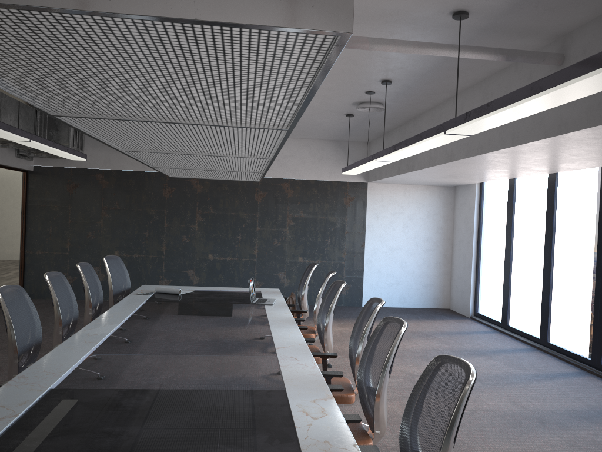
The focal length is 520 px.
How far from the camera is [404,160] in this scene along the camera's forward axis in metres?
8.27

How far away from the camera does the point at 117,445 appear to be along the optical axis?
7.56 ft

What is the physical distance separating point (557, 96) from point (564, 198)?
5290mm

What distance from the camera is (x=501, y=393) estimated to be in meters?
5.57

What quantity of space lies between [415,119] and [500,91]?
2612 millimetres

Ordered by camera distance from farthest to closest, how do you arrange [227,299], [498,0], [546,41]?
[227,299] → [546,41] → [498,0]

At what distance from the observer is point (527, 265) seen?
323 inches

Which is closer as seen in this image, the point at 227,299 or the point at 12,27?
the point at 12,27

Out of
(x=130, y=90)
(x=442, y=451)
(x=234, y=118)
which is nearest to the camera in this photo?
(x=442, y=451)

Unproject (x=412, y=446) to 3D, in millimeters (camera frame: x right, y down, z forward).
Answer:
(523, 1031, 2435)

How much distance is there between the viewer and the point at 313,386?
127 inches

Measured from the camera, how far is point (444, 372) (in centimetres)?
239

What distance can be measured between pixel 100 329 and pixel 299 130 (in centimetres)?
594

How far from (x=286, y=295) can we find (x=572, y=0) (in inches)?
308

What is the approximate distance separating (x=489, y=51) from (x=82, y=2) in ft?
11.7

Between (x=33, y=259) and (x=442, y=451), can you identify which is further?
(x=33, y=259)

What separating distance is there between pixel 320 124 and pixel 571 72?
652 centimetres

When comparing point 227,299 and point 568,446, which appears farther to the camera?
point 227,299

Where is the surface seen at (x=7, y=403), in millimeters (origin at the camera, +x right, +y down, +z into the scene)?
(-1535, 929, 2731)

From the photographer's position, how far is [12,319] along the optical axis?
3800 millimetres

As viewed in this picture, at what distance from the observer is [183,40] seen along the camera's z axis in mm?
1594

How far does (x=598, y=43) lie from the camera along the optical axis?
381 centimetres

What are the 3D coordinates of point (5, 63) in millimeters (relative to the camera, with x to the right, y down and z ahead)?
(-1100, -603, 1942)
